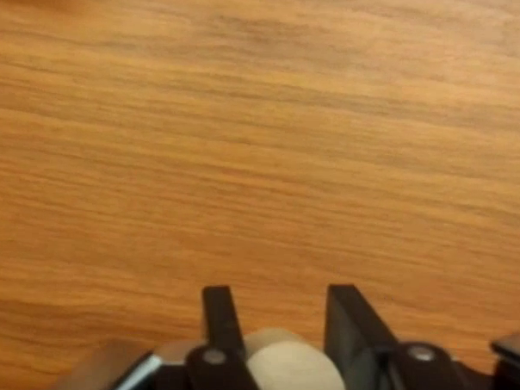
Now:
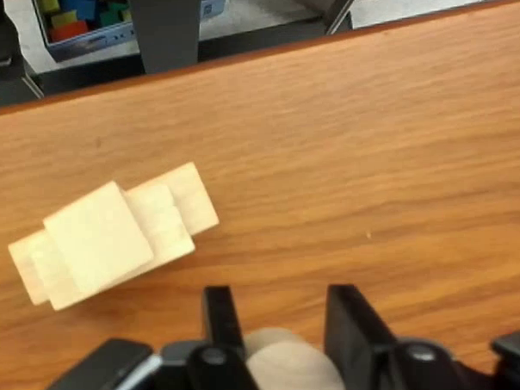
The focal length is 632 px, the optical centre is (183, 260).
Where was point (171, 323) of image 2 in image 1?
[48, 2]
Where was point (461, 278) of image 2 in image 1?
[392, 76]
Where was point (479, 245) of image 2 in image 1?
[429, 45]
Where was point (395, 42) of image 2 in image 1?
out of view
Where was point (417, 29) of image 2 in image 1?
out of view
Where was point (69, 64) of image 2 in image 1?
out of view
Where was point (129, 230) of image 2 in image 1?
out of view
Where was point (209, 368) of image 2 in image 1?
on the gripper
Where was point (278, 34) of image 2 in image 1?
out of view
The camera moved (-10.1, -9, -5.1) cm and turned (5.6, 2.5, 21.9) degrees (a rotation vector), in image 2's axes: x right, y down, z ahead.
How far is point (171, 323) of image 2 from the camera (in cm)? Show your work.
Same point in image 1: (48, 2)
Lens distortion: small
Corrected for the turn = (48, 2) rotated by (-5.6, -2.5, -21.9) degrees = (-50, 139)
Disparity in x = -50 − 171 = -221 px
Pixels from centre = -50 − 183 = -233 px
Depth = (focal length × move right − pixels from centre × move ahead) / disparity = (632 × (-10.1) − (-233) × (-5.1)) / (-221) = (-6383.2 − 1188.3) / (-221) = -7571.5 / (-221) = 34.3 cm
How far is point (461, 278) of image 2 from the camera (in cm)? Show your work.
Same point in image 1: (392, 76)
Lens distortion: small
Corrected for the turn = (392, 76) rotated by (-5.6, -2.5, -21.9) degrees = (288, 85)
Disparity in y = 85 − 278 = -193 px
Pixels from centre = 85 − 260 = -175 px
Depth = (focal length × move down − pixels from centre × move ahead) / disparity = (632 × (-9) − (-175) × (-5.1)) / (-193) = (-5688 − 892.5) / (-193) = -6580.5 / (-193) = 34.1 cm
